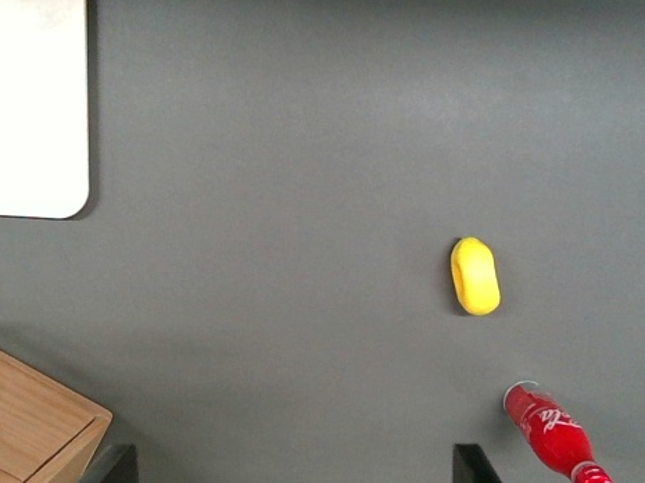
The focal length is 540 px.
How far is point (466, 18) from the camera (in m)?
0.564
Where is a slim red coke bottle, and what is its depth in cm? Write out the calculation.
Position in the image: (558, 440)
Edges: (542, 460), (577, 425)
Apparent size = √((577 − 542)² + (460 − 425)²) = 49 px
Physical size ≈ 4.9 cm
Depth = focal length × physical size / apparent size = 540 × 4.9 / 49 = 54.0 cm
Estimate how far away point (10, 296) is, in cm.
61.8
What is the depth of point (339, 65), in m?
0.572
